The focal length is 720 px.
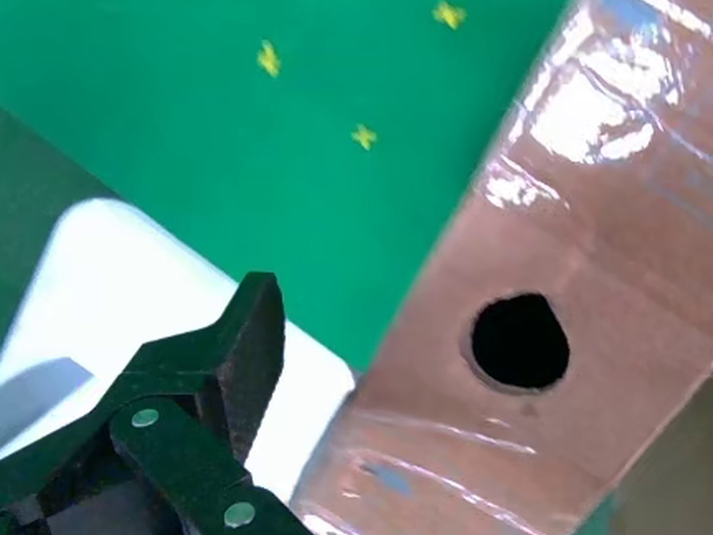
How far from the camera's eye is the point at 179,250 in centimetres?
42.9

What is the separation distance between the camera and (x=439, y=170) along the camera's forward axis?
0.350 meters

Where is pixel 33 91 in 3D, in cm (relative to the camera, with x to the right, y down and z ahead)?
(-17.3, -9.6, 42.0)

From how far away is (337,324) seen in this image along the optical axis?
413mm

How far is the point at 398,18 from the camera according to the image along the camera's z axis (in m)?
0.326

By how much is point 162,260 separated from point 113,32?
0.126m

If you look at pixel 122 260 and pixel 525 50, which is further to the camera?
pixel 122 260

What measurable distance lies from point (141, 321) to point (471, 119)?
24.5cm

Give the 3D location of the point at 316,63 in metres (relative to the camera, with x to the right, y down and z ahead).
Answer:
(-0.018, -0.098, 0.350)

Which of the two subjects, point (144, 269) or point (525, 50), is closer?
point (525, 50)

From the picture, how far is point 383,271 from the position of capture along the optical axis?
388 mm

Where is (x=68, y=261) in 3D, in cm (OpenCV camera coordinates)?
(-17.0, -0.4, 46.1)

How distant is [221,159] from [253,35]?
0.070 metres

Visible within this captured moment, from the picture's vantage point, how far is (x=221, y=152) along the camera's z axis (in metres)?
0.392

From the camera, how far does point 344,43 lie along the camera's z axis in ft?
1.118

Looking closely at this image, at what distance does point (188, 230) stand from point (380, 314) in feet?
0.388

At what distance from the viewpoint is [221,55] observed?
367 mm

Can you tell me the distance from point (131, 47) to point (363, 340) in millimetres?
196

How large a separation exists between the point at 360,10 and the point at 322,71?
3.6cm

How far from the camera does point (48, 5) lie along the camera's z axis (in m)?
0.392
